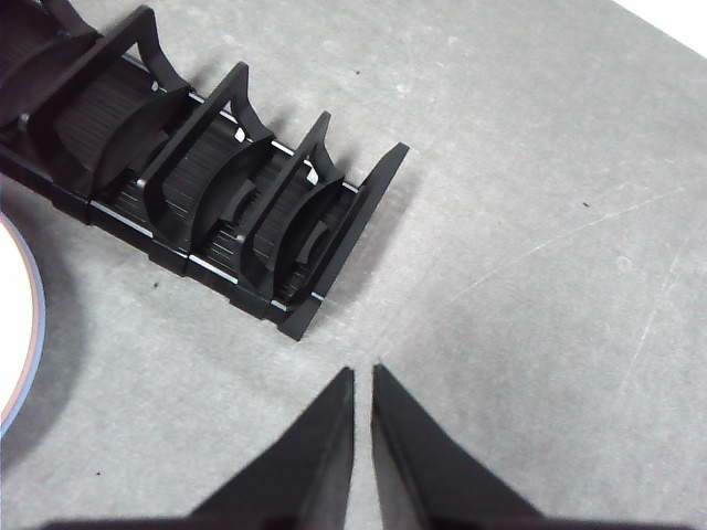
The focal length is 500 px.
Please determine how far apart the surface at (208, 29) and the surface at (164, 60) are.
=> 3.4 in
i need the depth for the surface at (506, 325)
=> 14.4 in
how much further back is the surface at (292, 64) compared to the surface at (164, 60)
=> 3.1 in
For this image, determine the depth of the surface at (19, 86).
=> 11.3 in
does the surface at (339, 300) sit closer to the lens than the surface at (208, 29) does
=> Yes
